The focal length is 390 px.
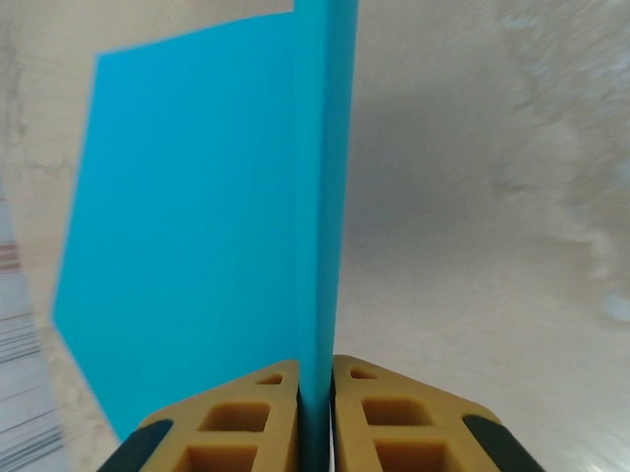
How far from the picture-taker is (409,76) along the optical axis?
5.64 inches

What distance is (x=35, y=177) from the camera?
1.197 ft

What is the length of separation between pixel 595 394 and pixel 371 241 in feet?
0.296

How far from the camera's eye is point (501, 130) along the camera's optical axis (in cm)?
12.8

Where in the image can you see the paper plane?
(196, 215)

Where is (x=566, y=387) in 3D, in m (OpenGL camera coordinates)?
(0.084, -0.051, -0.125)

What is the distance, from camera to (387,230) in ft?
0.513

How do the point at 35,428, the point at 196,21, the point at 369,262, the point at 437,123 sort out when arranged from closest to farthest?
the point at 437,123
the point at 369,262
the point at 196,21
the point at 35,428

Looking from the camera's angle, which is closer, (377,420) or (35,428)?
(377,420)

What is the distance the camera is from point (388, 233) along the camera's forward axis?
0.512 feet

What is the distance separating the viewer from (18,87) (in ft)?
1.197

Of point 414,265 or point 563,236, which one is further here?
point 414,265

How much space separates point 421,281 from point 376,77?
83 millimetres

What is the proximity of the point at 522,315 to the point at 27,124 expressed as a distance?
1.428 ft

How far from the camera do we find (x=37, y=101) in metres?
0.343

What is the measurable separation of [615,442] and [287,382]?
114 mm

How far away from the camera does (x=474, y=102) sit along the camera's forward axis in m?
0.131

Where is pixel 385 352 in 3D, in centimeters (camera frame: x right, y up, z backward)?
(3.2, -5.1, -16.4)
